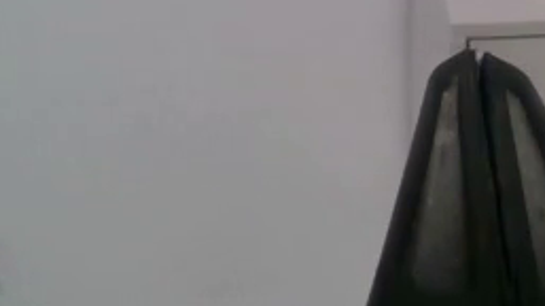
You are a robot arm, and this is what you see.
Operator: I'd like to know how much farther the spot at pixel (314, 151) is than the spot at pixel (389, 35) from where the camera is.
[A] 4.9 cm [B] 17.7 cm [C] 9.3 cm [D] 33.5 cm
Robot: C
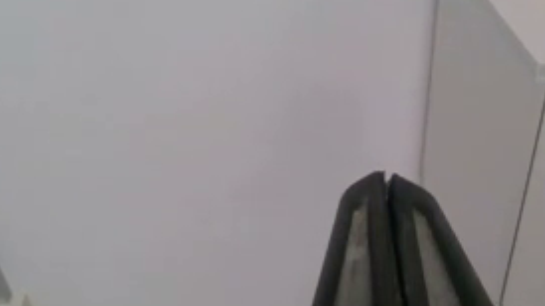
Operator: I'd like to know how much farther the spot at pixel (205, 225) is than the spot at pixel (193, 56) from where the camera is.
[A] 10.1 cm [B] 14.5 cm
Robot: A
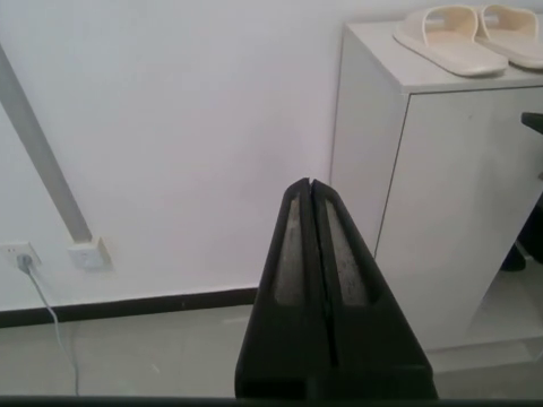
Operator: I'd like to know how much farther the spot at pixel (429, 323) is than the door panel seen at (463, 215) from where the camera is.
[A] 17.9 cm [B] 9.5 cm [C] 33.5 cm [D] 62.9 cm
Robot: A
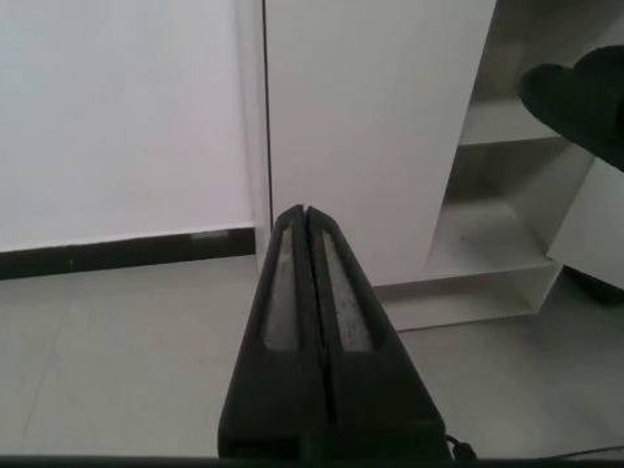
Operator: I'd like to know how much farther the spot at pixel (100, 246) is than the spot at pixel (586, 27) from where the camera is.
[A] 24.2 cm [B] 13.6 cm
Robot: B
